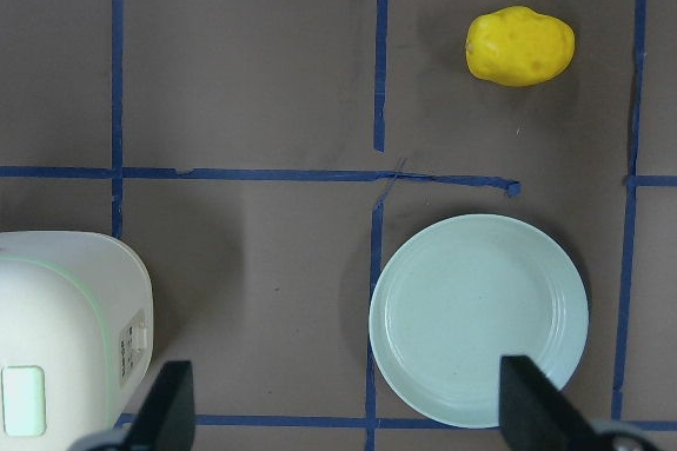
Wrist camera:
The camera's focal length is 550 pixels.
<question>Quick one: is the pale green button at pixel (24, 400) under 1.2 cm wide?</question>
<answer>No</answer>
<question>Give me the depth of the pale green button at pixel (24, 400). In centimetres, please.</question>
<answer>33.5 cm</answer>
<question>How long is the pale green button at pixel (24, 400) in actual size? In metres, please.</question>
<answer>0.044 m</answer>
